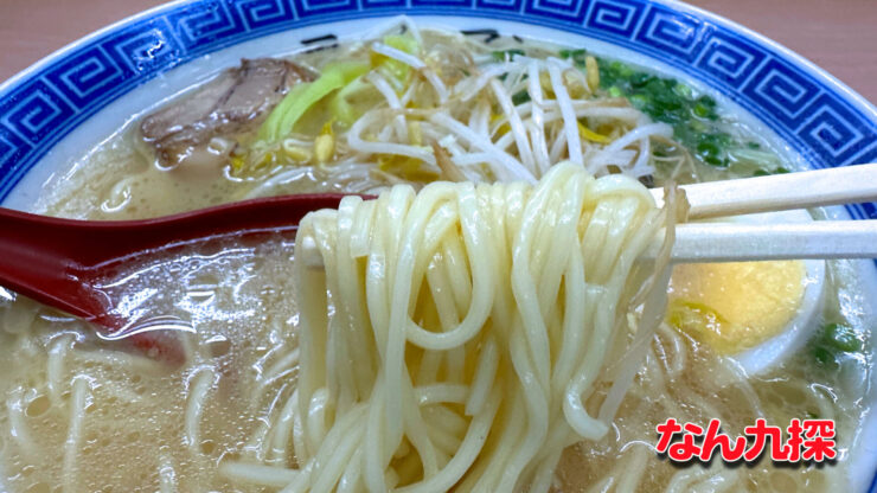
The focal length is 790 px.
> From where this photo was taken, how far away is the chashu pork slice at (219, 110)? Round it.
10 in
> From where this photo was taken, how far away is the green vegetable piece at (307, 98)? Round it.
10 in
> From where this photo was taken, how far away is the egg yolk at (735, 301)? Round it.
8 in
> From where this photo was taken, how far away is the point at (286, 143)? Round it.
10 in
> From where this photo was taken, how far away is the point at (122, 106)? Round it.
10 in
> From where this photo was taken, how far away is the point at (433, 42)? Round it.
11 in
